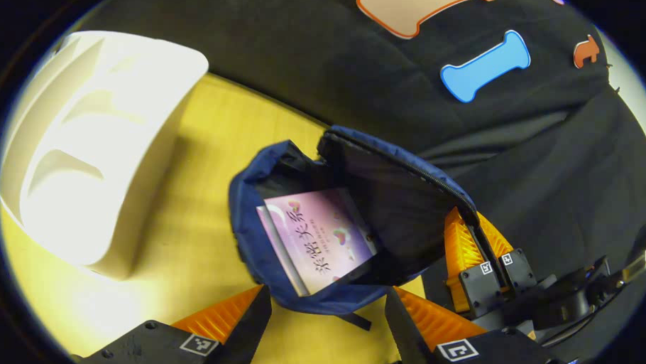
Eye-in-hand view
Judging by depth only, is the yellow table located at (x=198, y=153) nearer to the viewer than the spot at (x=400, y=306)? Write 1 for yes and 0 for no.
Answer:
0
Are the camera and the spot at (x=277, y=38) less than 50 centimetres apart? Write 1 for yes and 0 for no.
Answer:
1
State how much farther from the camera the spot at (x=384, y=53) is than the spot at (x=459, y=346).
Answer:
24.5 centimetres.
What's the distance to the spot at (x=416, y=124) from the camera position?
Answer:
37.3 centimetres.
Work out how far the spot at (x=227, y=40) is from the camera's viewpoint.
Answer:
33.2 centimetres.
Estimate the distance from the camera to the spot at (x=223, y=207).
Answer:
33.1 centimetres.
